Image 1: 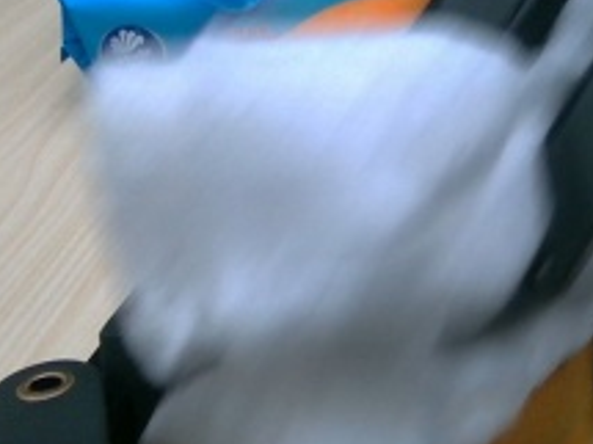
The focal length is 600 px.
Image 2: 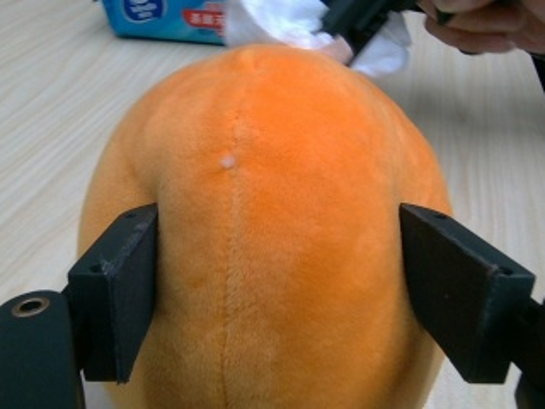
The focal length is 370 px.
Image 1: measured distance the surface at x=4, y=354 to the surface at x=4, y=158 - 0.13 m
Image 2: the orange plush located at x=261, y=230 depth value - 0.07 m
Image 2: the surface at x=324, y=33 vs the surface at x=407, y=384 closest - The surface at x=407, y=384
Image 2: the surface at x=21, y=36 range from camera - 0.30 m
